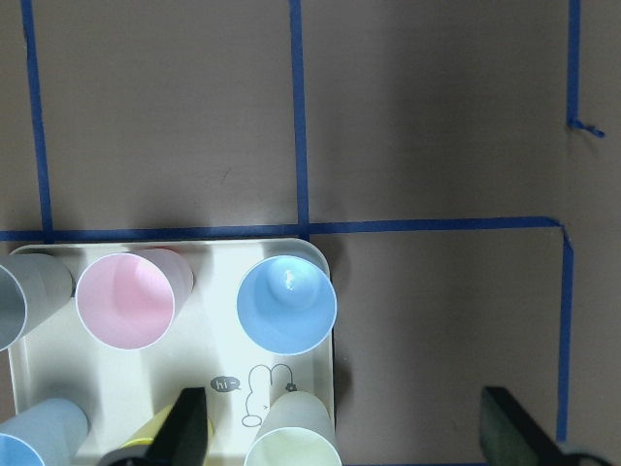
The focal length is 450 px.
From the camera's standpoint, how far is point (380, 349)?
1.378ft

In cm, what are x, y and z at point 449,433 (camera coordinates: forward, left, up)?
(42.8, -12.9, -19.2)

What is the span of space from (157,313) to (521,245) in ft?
1.101

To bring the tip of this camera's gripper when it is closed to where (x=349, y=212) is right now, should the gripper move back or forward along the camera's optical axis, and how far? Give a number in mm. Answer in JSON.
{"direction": "forward", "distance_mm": 244}

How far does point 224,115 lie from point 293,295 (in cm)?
17.3

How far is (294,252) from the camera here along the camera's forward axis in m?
0.406

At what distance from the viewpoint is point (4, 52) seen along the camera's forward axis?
1.301 feet

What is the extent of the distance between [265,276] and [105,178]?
0.171 metres

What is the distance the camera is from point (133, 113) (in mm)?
400

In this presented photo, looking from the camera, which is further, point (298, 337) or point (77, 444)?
point (77, 444)

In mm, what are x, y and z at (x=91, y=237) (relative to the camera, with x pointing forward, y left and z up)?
(414, 206, -5)

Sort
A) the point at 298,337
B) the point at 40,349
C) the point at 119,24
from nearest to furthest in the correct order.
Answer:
the point at 298,337, the point at 119,24, the point at 40,349

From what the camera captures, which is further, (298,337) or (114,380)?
(114,380)

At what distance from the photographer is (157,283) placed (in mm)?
412

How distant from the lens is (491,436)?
0.138 m

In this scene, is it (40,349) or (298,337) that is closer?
(298,337)

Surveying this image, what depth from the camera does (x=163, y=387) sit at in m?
0.429

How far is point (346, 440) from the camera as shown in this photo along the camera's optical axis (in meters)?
0.432

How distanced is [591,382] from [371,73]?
349 millimetres

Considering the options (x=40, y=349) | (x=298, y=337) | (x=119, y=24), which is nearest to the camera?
(x=298, y=337)

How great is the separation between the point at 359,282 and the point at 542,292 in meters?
0.167

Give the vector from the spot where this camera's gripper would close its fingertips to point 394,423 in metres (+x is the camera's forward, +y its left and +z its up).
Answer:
(0.268, -0.064, -0.124)

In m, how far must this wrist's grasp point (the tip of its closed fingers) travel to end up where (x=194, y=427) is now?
0.056

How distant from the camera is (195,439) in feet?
0.427

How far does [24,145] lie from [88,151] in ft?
0.193

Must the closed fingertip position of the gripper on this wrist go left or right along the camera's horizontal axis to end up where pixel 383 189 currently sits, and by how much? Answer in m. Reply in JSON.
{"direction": "right", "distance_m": 0.050}

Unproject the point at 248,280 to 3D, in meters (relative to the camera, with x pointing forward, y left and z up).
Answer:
(0.354, 0.052, -0.038)
